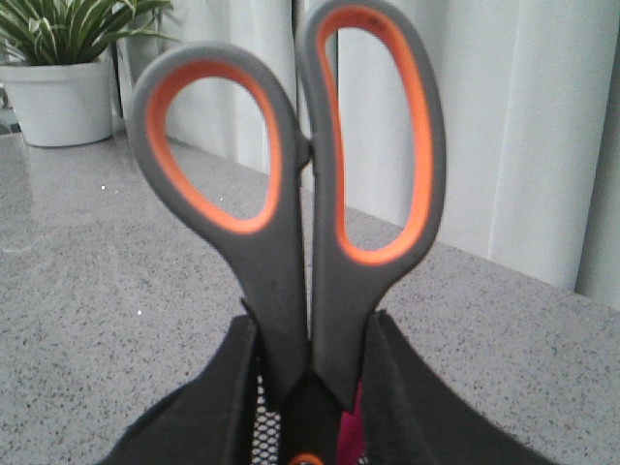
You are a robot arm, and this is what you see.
The range from the camera to the surface at (254, 61) is 12.4 cm.
The range from the camera to the surface at (50, 442) is 24.3 cm.
The range from the camera to the surface at (15, 204) is 55.8 cm.
The range from the camera to the surface at (533, 201) is 39.0 cm.
The range from the camera to the surface at (222, 278) is 39.9 cm.
